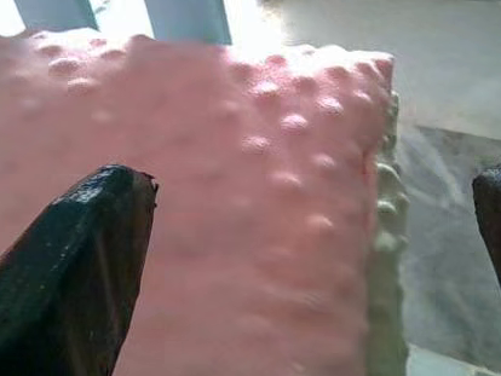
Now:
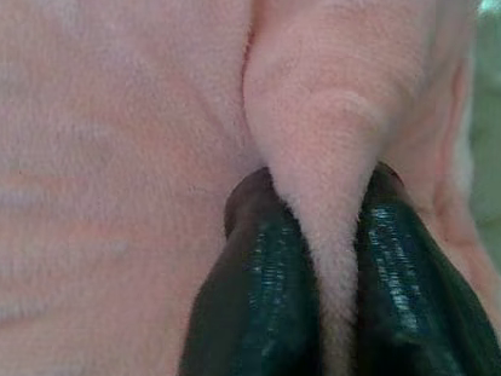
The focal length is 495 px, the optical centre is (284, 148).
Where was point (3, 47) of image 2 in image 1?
hidden
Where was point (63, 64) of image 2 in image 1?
hidden
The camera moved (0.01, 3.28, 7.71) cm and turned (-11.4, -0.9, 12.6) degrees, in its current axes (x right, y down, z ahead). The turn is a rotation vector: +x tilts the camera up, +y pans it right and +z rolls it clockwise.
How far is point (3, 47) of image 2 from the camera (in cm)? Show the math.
In image 1: hidden, so can't triangulate
Depth ≈ 11.1 cm
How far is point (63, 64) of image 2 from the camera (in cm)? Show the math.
In image 1: hidden, so can't triangulate
Depth ≈ 10.7 cm
